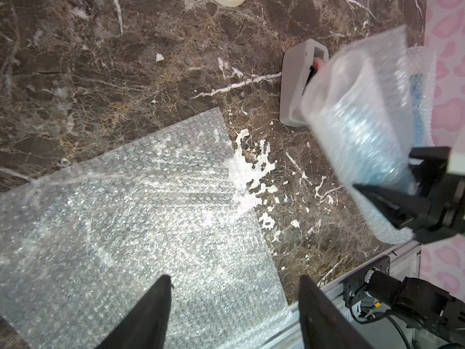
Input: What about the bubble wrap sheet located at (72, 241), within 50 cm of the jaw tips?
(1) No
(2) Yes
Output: (2) Yes
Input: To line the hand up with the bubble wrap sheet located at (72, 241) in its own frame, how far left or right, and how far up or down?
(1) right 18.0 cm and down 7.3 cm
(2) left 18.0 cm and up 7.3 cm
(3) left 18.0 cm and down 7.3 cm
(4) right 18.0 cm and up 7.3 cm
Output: (3) left 18.0 cm and down 7.3 cm
